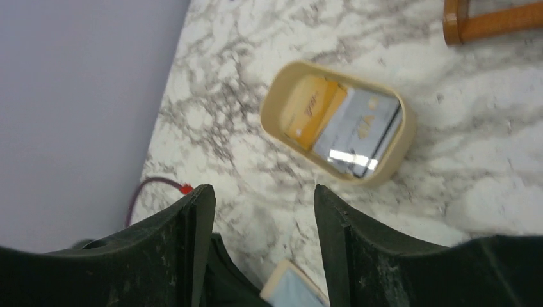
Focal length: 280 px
Query: What's the camera depth reading for the point at 301,159 (inches)?
Result: About 14.3 inches
Query: Which one's further back, the point at 367,18 or the point at 147,275?
Result: The point at 367,18
Query: Pick the farther one: the point at 219,88 or the point at 287,25.
Result: The point at 219,88
